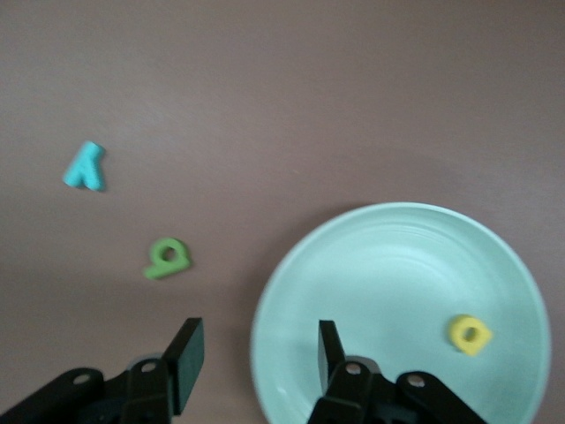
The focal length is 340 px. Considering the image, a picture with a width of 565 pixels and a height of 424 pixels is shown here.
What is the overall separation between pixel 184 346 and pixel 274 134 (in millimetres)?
164

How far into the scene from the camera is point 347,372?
0.368ft

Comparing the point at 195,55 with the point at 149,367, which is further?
the point at 195,55

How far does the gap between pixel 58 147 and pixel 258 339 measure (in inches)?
7.84

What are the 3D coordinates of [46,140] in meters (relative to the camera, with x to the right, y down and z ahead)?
(-0.174, -0.053, 0.247)

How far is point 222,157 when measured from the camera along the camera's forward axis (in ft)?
0.818

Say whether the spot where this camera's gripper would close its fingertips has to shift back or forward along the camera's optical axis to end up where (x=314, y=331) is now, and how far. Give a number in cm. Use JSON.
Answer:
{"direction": "forward", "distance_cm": 8.1}

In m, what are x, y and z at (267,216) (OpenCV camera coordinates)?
(-0.013, 0.002, 0.250)

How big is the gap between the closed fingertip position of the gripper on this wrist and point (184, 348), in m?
0.043

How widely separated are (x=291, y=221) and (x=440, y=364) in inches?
5.94

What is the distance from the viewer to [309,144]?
0.250 m

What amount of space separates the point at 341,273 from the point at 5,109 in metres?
0.271

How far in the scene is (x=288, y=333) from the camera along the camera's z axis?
240 millimetres

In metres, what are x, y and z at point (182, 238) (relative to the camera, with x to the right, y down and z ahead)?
(-0.075, 0.019, 0.250)

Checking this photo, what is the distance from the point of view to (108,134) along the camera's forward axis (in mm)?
248

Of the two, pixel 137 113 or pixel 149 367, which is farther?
pixel 137 113

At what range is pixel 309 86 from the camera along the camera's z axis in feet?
0.819

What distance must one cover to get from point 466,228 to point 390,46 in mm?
142

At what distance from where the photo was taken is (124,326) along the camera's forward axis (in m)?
0.250

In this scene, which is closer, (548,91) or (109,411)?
(109,411)

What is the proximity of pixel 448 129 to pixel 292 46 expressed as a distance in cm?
13.1

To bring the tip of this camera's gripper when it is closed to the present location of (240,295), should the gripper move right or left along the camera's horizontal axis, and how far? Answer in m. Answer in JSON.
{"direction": "left", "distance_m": 0.022}

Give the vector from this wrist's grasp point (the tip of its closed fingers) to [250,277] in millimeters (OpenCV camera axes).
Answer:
(-14, -13, 87)

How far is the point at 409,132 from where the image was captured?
0.824 ft

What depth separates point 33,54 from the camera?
0.246 meters
